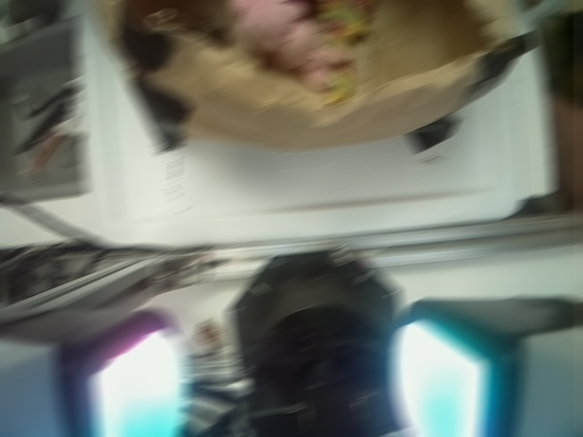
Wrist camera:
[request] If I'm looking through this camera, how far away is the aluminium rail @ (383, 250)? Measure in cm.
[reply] 30.0 cm
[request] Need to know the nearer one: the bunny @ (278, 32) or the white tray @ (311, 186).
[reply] the bunny
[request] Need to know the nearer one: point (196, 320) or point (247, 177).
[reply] point (247, 177)
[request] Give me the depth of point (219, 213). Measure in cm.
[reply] 30.1 cm
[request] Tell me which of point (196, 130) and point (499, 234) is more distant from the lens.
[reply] point (499, 234)
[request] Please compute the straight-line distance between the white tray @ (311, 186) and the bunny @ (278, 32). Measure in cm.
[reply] 13.6 cm
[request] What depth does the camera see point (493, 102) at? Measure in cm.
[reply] 28.3 cm
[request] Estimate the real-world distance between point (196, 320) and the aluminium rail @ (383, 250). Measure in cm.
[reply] 22.4 cm
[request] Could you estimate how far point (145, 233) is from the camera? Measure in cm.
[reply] 30.2 cm
